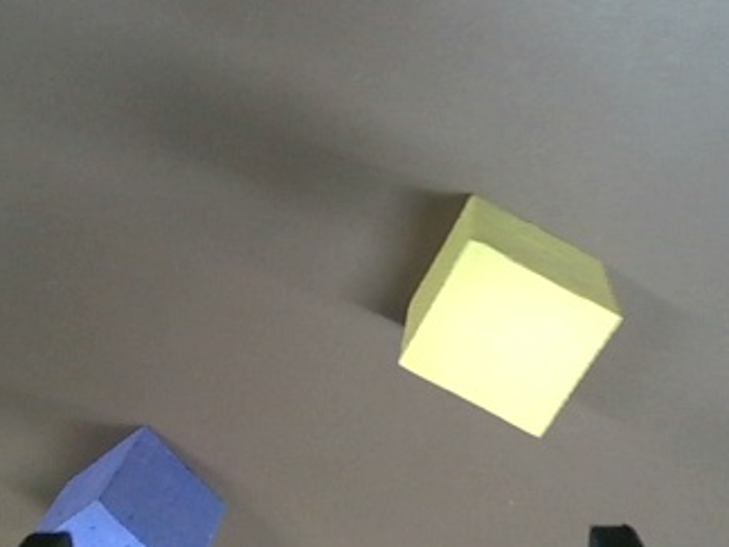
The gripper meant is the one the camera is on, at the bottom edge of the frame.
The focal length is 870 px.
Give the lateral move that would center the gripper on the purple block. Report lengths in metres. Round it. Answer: 0.10 m left, roughly.
